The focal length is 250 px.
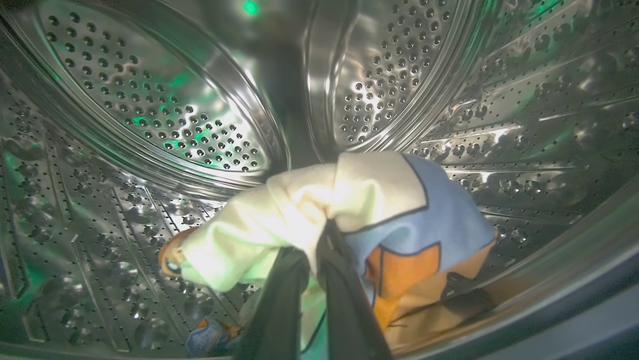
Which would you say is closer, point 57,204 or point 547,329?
point 547,329

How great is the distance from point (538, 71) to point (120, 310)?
428mm

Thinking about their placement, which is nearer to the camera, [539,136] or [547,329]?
[547,329]

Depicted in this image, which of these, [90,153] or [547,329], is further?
[90,153]

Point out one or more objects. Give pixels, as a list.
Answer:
- steel drum (150, 100)

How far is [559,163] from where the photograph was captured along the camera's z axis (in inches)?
7.82

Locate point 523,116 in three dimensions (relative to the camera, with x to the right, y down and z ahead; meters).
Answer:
(0.196, -0.056, 0.230)

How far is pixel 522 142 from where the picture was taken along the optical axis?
0.748ft

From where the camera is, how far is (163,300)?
22.4cm

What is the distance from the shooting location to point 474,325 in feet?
0.378

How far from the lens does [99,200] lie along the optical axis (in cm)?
24.8

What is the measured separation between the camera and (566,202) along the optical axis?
189 millimetres

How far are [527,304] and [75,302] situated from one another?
303mm

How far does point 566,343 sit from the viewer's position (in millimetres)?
87

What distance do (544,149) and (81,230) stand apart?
1.399 ft

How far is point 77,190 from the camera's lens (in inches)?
9.29

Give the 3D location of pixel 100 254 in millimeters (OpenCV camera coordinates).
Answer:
(-202, 73, 222)
